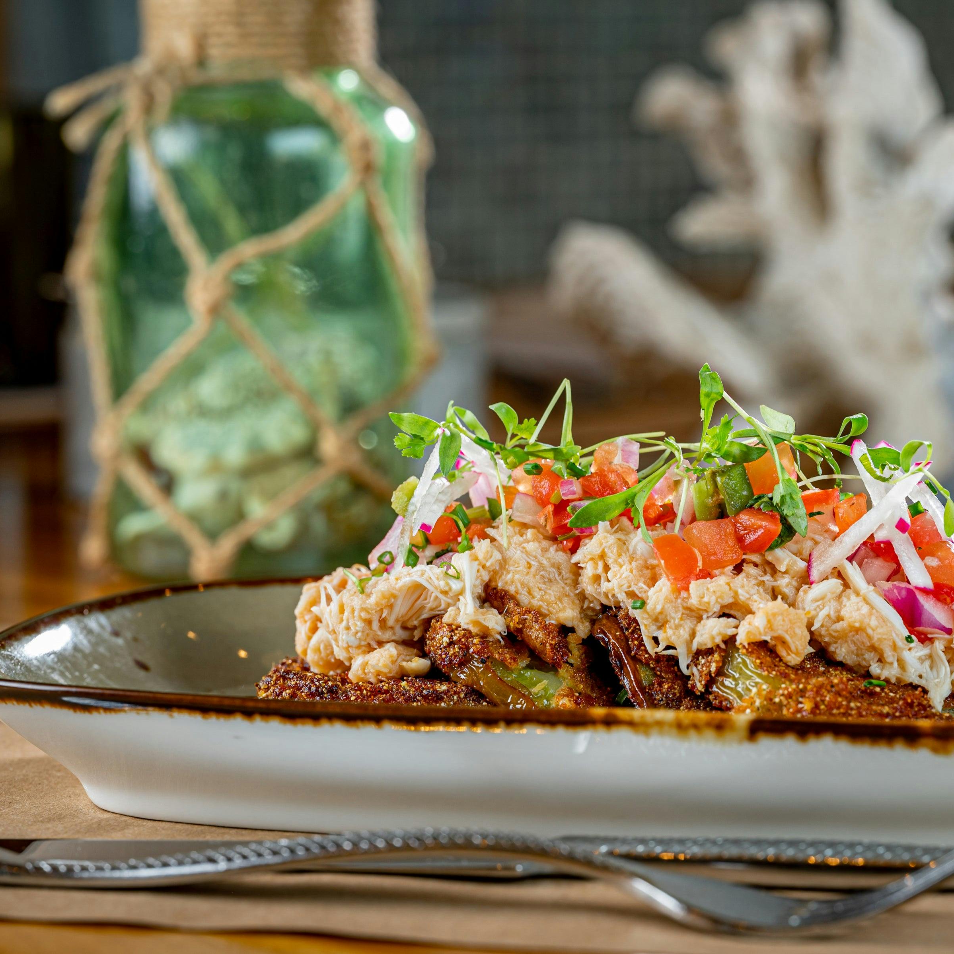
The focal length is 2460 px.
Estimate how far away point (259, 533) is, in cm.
68.2
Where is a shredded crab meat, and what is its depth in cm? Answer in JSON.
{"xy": [696, 613], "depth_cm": 46.8}
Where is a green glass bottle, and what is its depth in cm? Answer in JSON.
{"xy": [290, 308], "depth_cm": 69.0}
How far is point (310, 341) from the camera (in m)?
0.690
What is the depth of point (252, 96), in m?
0.686
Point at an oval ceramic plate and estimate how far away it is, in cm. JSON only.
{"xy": [631, 762], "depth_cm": 42.4}
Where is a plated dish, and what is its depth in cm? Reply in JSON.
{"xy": [661, 660], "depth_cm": 47.4}
